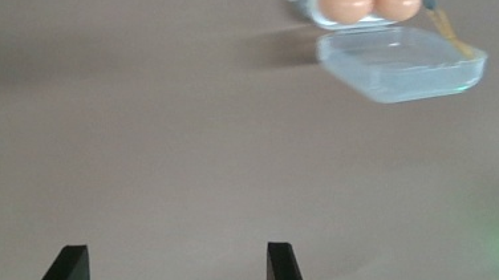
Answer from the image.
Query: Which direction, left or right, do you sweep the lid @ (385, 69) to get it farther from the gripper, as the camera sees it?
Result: right
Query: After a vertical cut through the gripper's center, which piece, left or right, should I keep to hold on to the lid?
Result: right
